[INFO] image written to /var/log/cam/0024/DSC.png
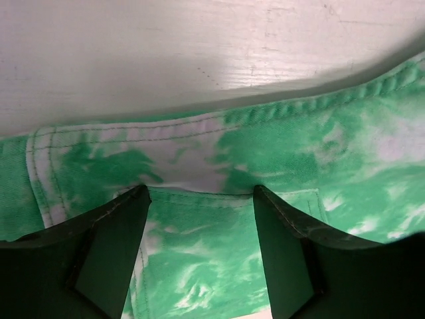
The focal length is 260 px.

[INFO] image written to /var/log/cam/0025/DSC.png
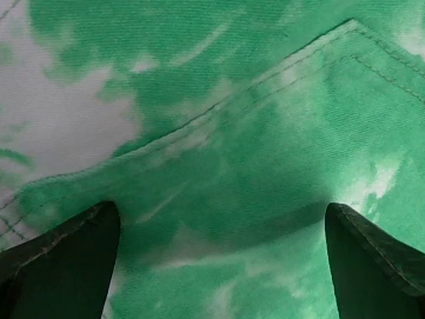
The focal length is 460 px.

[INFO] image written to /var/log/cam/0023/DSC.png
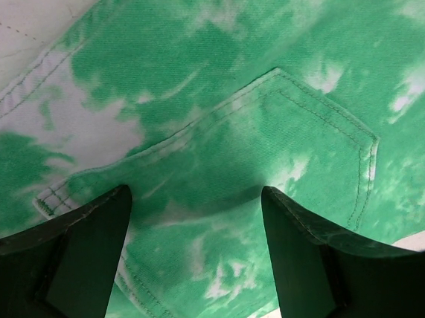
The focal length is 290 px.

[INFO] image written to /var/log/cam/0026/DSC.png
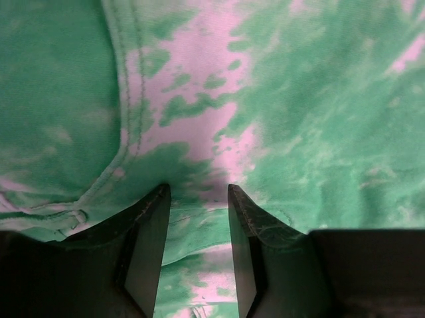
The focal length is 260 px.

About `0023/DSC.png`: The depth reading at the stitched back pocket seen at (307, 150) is 6.0 inches.
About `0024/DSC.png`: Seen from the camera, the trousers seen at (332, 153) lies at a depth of 5.8 inches.
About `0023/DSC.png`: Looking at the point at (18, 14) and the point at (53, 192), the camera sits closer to the point at (18, 14).
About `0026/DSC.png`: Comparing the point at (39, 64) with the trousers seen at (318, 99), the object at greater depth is the trousers seen at (318, 99).
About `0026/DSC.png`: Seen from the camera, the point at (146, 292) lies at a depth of 3.7 inches.
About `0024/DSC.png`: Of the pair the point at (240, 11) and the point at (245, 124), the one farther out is the point at (245, 124).
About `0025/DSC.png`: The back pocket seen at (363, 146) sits 5.8 inches from the camera.
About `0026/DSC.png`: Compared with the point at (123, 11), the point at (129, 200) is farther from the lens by 2.1 inches.
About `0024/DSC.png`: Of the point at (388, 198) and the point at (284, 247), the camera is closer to the point at (284, 247).
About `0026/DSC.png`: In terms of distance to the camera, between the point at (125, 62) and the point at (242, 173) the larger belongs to the point at (242, 173).
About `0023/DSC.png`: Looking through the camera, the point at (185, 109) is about 5.0 inches away.
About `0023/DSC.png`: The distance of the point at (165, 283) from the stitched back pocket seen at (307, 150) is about 4.3 inches.
